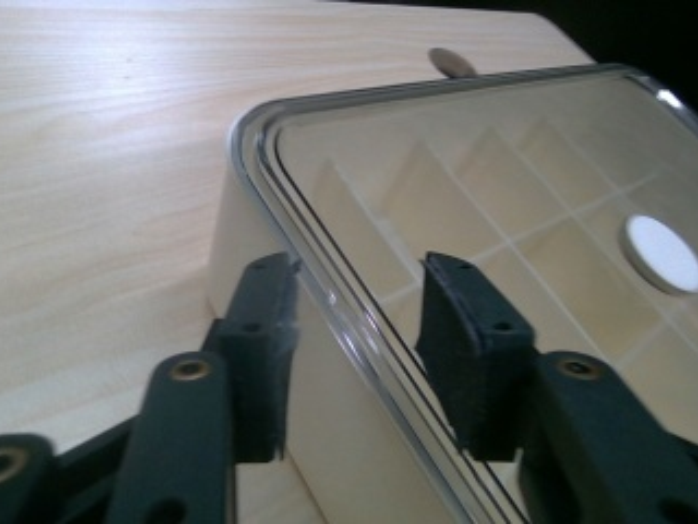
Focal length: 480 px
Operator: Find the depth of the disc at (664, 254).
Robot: Depth: 19.2 centimeters.
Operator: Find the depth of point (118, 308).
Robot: Depth: 17.2 centimeters.
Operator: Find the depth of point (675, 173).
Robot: Depth: 28.8 centimeters.
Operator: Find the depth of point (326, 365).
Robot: Depth: 12.7 centimeters.
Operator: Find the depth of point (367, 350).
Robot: Depth: 11.1 centimeters.
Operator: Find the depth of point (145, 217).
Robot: Depth: 19.9 centimeters.
